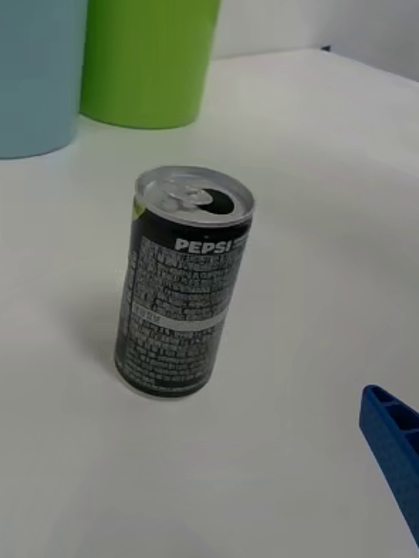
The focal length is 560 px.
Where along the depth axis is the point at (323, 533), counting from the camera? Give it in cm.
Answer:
~23.6 centimetres
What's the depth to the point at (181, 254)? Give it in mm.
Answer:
~229 millimetres
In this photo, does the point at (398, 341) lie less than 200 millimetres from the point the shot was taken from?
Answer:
no
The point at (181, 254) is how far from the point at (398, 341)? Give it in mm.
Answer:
~181 millimetres
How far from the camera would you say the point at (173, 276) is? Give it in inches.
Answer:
~9.3 inches
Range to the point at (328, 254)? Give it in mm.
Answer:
~423 millimetres
